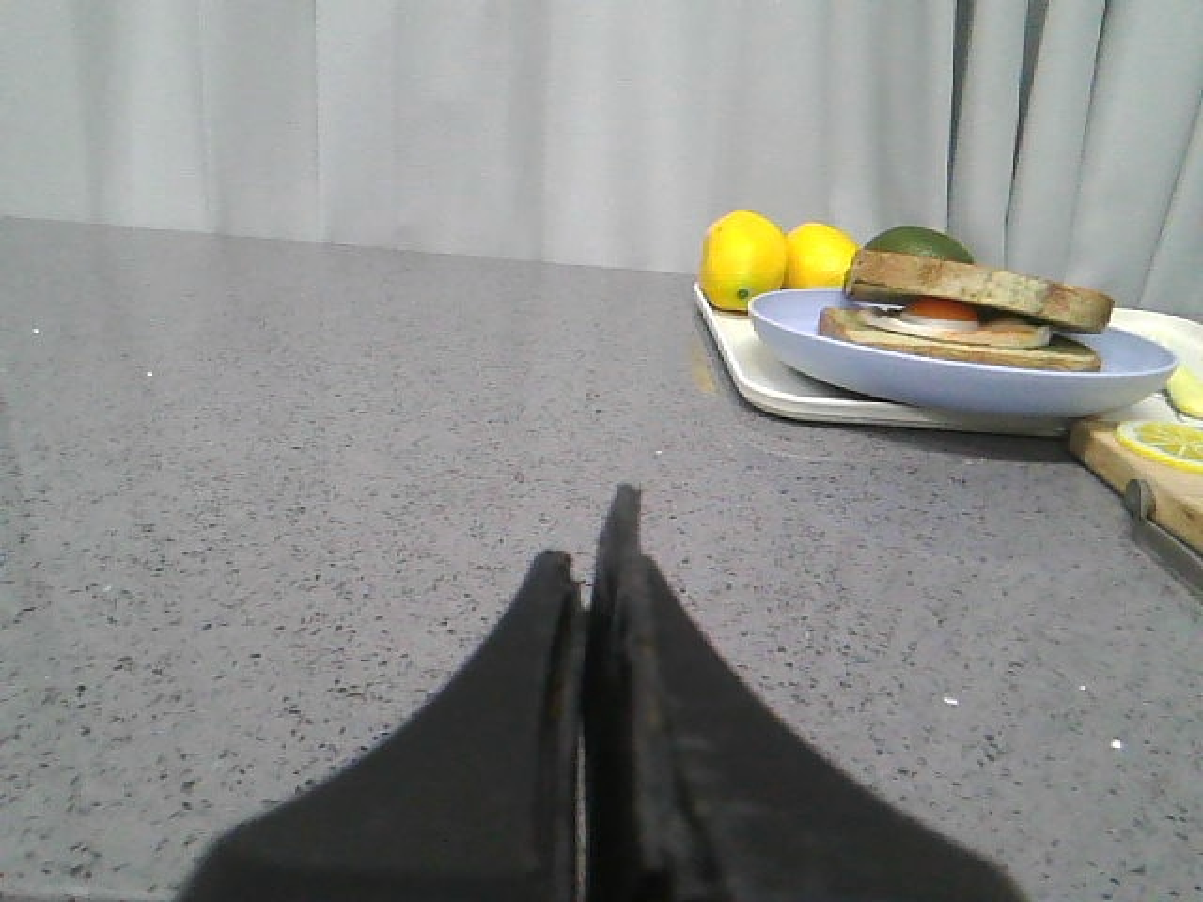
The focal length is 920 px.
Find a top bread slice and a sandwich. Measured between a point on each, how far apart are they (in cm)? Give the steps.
Top bread slice: pixel (884, 277), depth ~ 50.3 cm
Sandwich: pixel (933, 309), depth ~ 51.3 cm
Gap in the image plane ~ 3.4 cm
Depth gap = 51.3 - 50.3 = 1.0 cm
Distance = sqrt(gap in the image plane**2 + depth gap**2) = sqrt(3.4**2 + 1.0**2) = 3.5 cm
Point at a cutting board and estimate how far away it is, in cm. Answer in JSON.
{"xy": [1117, 465], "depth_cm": 41.5}
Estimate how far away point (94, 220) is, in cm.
76.8
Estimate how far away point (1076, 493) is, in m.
0.413
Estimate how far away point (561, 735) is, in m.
0.084
